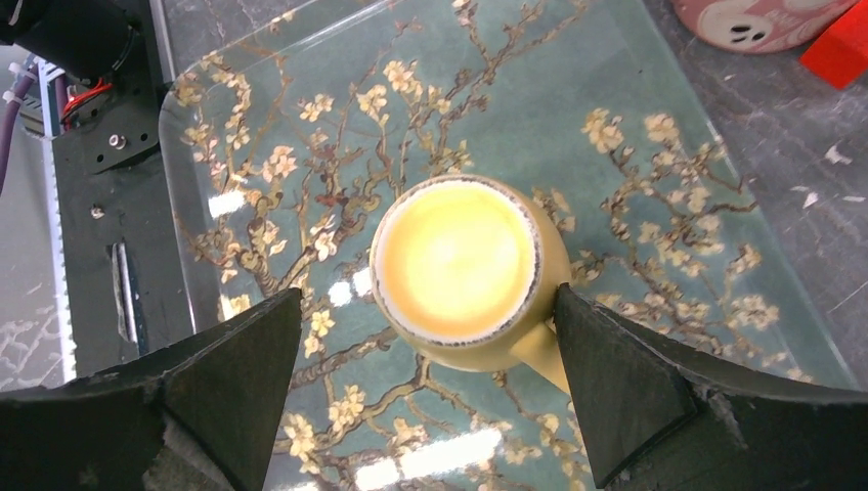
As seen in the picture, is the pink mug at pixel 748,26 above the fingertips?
Yes.
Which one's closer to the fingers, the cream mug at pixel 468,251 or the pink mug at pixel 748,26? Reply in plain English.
The jaws are nearer to one of the cream mug at pixel 468,251 and the pink mug at pixel 748,26, namely the cream mug.
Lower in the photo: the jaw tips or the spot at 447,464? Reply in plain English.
The spot at 447,464 is lower in the photo.
